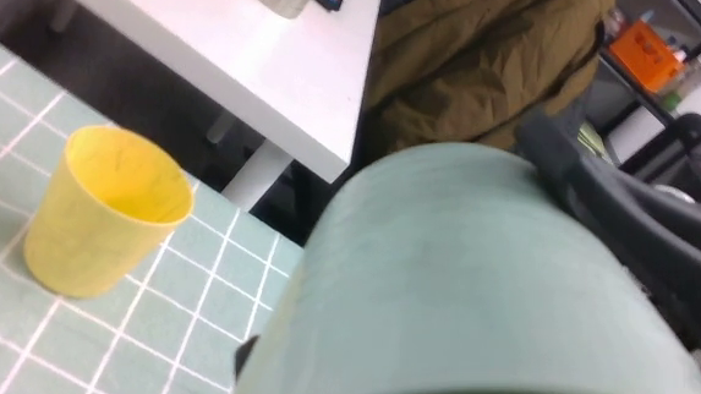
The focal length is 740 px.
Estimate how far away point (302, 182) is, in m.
1.412
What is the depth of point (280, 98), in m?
0.801
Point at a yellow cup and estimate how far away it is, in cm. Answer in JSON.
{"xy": [103, 213], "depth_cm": 39.2}
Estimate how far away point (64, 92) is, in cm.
56.7
